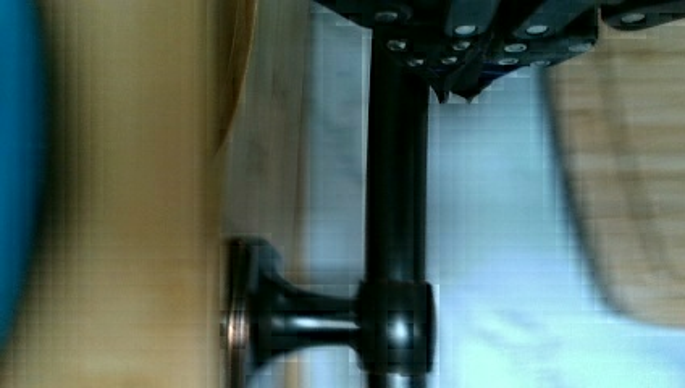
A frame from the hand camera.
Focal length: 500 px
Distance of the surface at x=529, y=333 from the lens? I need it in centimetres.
32.3 centimetres

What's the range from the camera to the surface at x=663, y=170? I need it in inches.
12.1 inches

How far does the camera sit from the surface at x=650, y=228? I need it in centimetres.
30.6 centimetres

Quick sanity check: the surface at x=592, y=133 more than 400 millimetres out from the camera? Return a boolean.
false

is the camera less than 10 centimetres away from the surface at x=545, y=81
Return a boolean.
false

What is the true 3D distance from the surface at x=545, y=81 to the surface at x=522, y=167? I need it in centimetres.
6.2 centimetres

